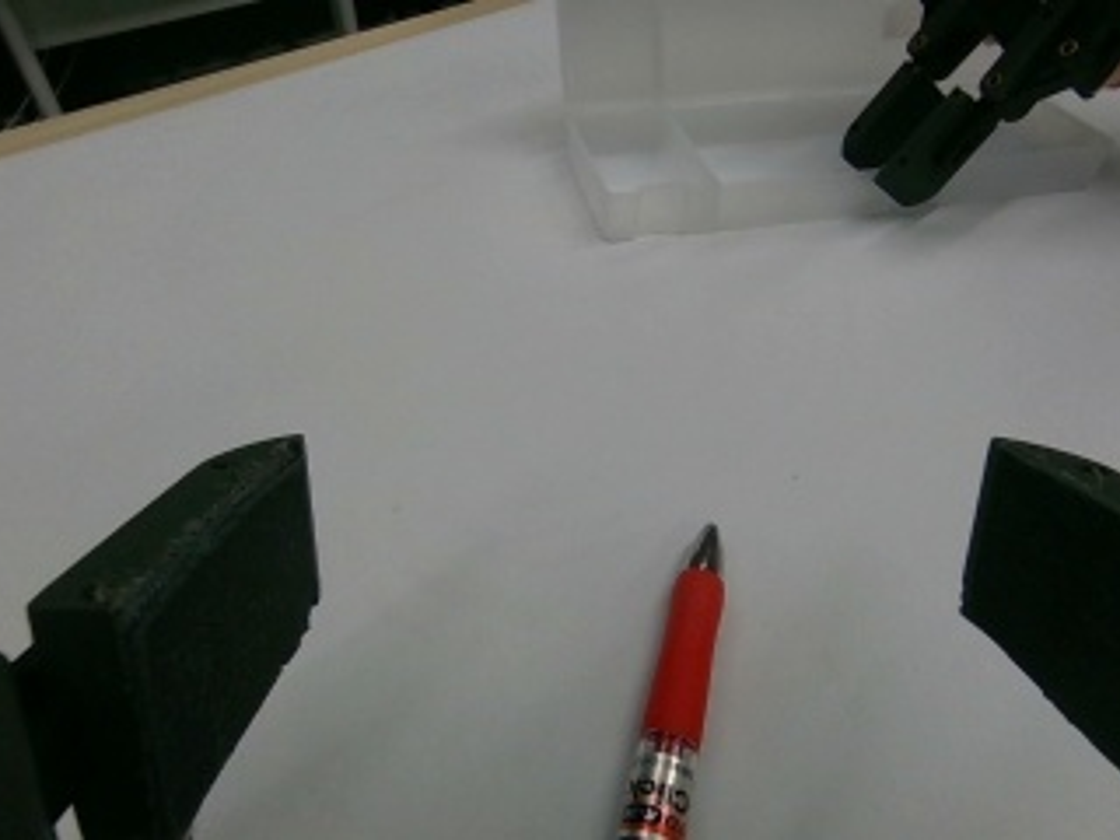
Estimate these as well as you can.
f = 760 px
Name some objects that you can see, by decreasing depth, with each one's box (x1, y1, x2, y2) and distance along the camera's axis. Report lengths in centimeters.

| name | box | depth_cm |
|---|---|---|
| clear plastic box | [560, 0, 1110, 238] | 34.7 |
| red pen | [620, 525, 724, 840] | 14.1 |

